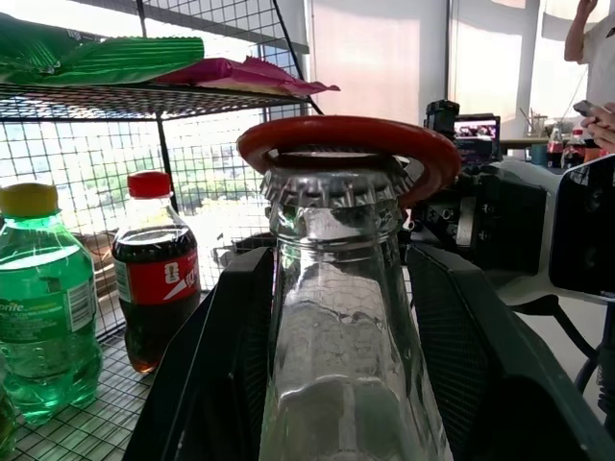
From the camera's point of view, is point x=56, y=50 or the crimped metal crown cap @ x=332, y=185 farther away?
point x=56, y=50
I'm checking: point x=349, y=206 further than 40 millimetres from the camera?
yes
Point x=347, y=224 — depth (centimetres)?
approximately 8.5 centimetres
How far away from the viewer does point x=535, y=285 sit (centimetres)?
approximately 15.6 centimetres
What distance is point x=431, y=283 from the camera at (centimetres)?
approximately 8.6 centimetres
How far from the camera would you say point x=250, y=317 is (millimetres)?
approximately 75 millimetres
